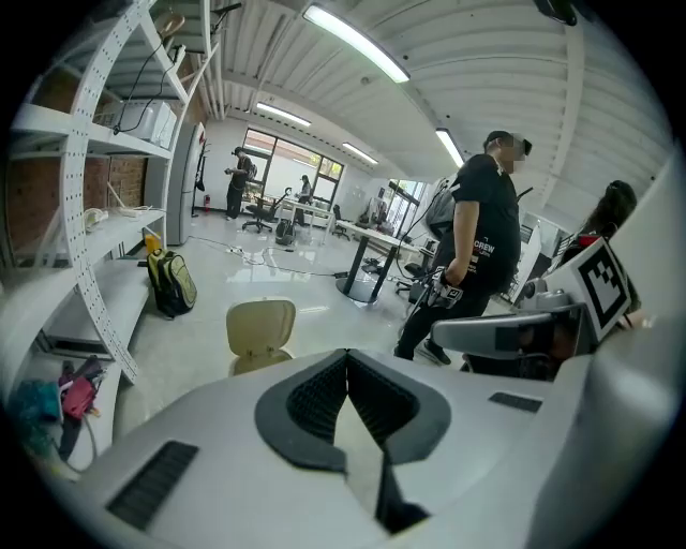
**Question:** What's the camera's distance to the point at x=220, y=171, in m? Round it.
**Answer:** 3.2 meters.

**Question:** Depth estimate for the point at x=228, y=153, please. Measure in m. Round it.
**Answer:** 3.1 meters.

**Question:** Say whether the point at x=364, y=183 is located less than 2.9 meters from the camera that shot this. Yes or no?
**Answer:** No.

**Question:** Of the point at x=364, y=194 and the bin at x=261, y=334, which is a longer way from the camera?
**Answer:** The point at x=364, y=194.

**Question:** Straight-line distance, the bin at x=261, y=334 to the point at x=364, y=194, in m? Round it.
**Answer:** 6.0 meters.

